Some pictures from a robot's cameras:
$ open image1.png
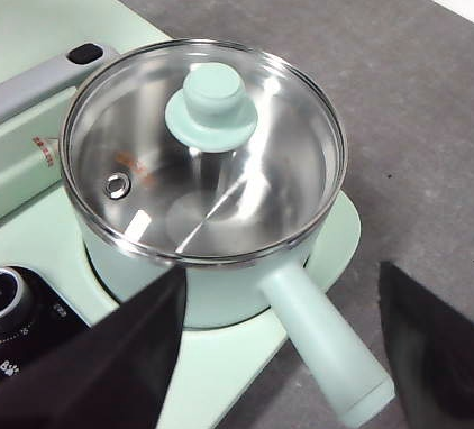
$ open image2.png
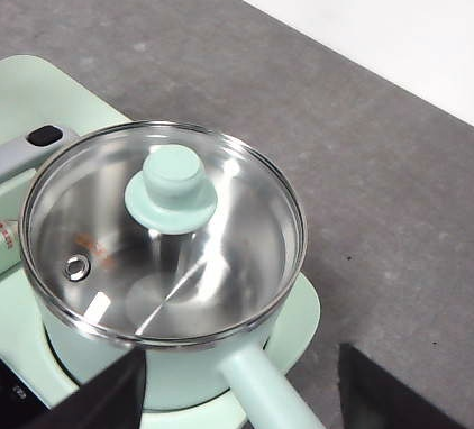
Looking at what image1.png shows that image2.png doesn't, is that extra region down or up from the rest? down
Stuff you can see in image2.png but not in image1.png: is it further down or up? up
